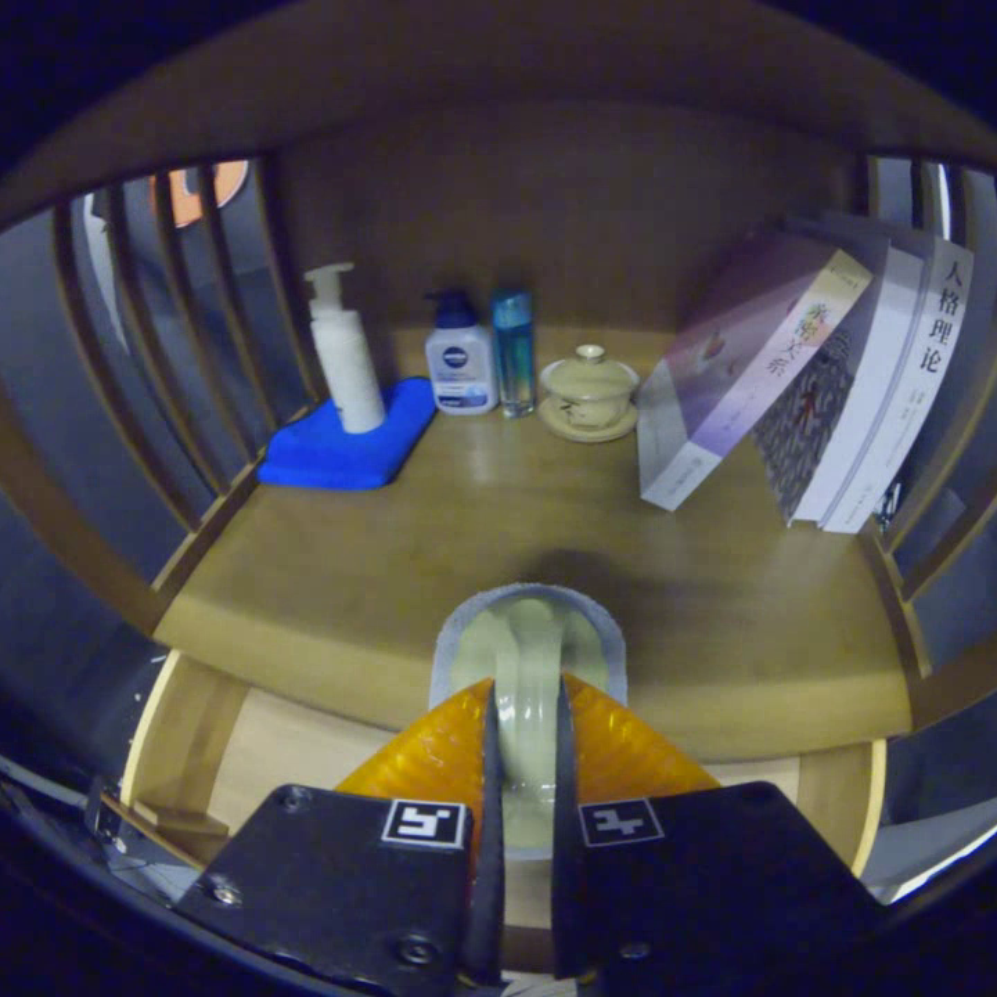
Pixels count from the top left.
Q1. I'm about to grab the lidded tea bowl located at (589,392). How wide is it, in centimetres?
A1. 7.2 cm

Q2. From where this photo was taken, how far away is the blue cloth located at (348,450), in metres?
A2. 0.352 m

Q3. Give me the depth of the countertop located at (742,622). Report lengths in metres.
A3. 0.242 m

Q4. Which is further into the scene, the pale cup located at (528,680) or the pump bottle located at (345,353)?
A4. the pump bottle

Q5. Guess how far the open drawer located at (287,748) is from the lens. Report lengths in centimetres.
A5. 28.0 cm

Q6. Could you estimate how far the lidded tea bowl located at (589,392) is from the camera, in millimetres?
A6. 343 mm

